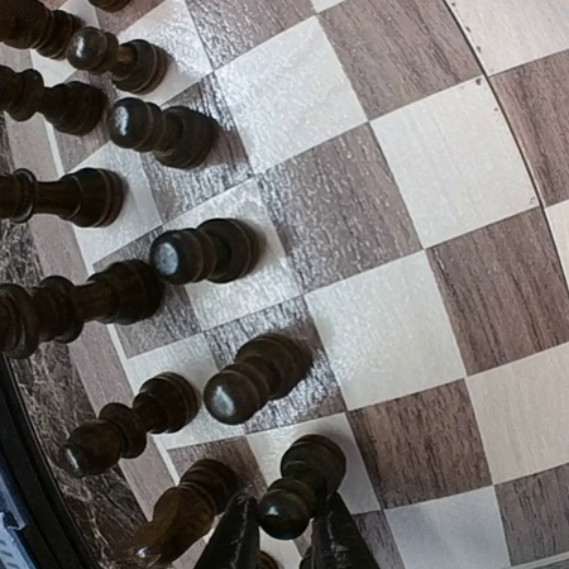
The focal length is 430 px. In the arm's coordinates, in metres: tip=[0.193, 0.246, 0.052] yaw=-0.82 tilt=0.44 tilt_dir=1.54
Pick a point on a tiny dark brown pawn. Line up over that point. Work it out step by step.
Tiny dark brown pawn: pixel (268, 366)
Spot straight below the gripper: (305, 475)
Gap right in the picture ≈ -0.005 m
Gap up in the picture ≈ 0.035 m
Picture right, in the arm's axes = (cos(yaw), sin(yaw)) = (cos(-0.82), sin(-0.82)) = (0.682, -0.731)
Picture up, in the arm's axes = (-sin(yaw), cos(yaw)) = (0.731, 0.682)
Move = gap right × picture right + gap up × picture up = -0.005 × (0.682, -0.731) + 0.035 × (0.731, 0.682) = (0.022, 0.028) m
New position = tip + move = (0.193, 0.246) + (0.022, 0.028) = (0.215, 0.274) m
Distance to move = √(0.022² + 0.028²) = 0.036 m
Lined up to begin with (within 0.02 m)? 0.036 ≥ 0.02, so no
